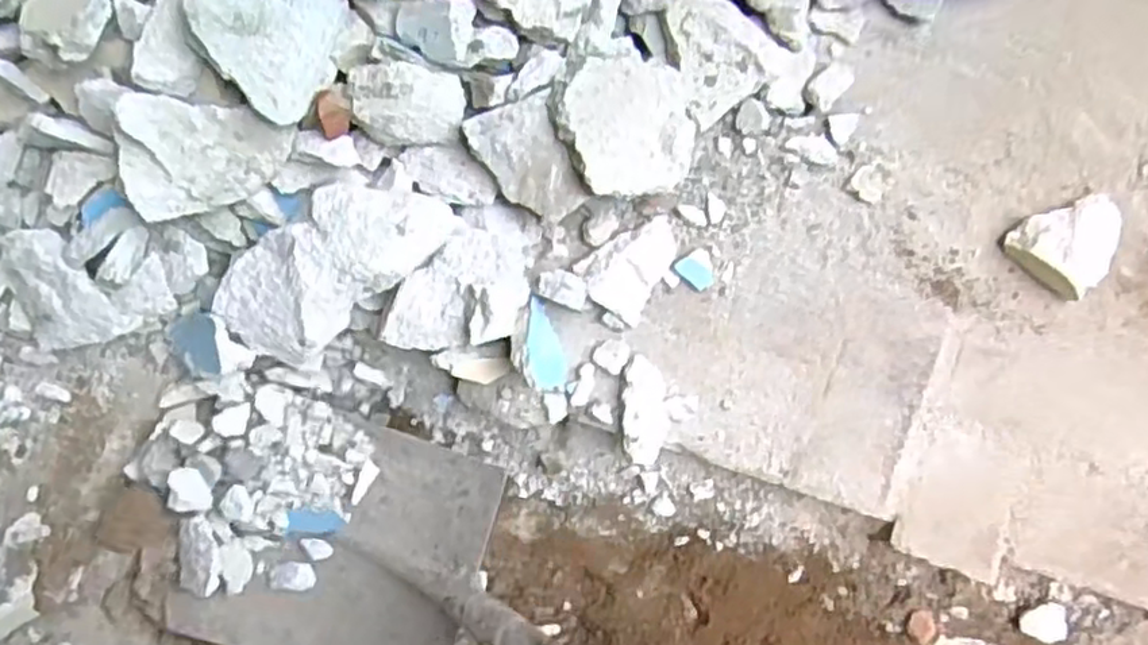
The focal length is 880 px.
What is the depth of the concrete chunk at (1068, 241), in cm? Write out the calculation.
Opposite edges: (1029, 275), (1116, 203)
Physical size ≈ 10.3 cm
Size in pixels = √((1116 - 1029)² + (275 - 203)²) = 113 px
Distance = focal length × physical size / size in pixels = 880 × 10.3 / 113 = 80.2 cm
